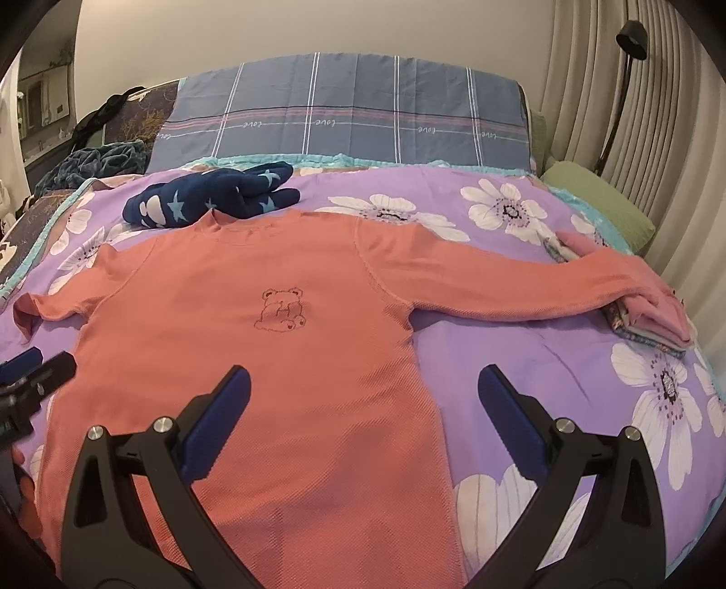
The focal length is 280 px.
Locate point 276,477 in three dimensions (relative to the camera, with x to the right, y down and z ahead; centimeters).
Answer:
(-5.6, 12.2, 14.2)

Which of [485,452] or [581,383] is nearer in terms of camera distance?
[485,452]

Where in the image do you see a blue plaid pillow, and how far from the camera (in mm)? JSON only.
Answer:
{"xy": [345, 113], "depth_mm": 828}

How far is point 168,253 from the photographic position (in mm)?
312

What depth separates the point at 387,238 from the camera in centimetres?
33.8

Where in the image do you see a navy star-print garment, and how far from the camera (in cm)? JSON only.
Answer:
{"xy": [213, 195], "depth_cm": 35.8}

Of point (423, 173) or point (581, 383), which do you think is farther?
point (423, 173)

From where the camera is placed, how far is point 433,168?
64.6 cm

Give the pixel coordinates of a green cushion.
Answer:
[599, 200]

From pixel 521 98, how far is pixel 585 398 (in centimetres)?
125.8

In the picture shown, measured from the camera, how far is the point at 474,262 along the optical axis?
31.9 centimetres

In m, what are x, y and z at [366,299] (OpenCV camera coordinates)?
(0.003, 0.012, 0.268)

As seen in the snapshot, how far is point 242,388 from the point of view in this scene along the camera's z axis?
9.9cm

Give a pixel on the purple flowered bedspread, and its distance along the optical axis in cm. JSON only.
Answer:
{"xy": [522, 363], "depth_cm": 21.2}

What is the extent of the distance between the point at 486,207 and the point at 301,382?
1.781ft

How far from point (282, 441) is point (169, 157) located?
0.998 meters

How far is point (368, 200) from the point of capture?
0.491 m

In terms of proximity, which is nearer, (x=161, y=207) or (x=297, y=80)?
(x=161, y=207)

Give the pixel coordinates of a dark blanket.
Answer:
(91, 159)

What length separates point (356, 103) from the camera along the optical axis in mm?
831

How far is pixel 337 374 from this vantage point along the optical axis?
20.9cm

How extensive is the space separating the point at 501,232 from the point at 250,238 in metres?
0.453
